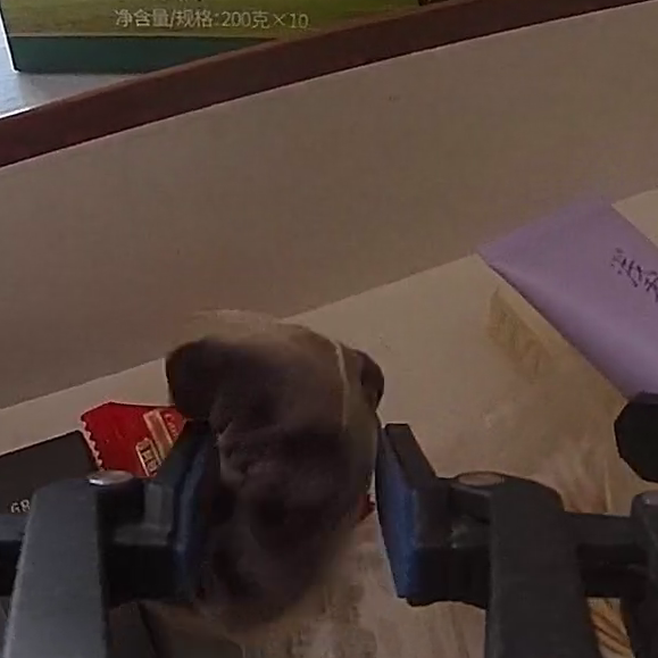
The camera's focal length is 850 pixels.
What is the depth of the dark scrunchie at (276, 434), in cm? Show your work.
True size: about 4.8 cm
Edges: (264, 315), (311, 589)
Apparent size = sqrt((311 - 264)^2 + (589 - 315)^2) = 278 px
Depth = focal length * true size / apparent size = 850 * 4.8 / 278 = 14.7 cm
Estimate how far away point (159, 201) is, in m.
0.201
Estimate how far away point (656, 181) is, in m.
0.303
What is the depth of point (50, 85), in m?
0.339
